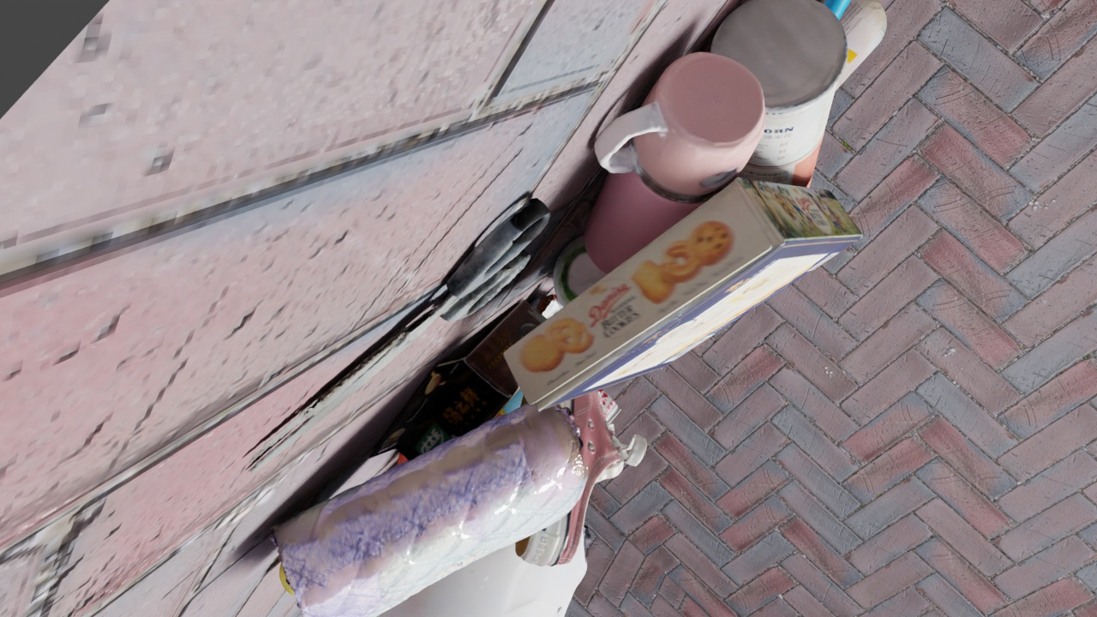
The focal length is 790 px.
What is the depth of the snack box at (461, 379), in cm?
58.7
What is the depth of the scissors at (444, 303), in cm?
35.1
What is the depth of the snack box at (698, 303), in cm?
49.9
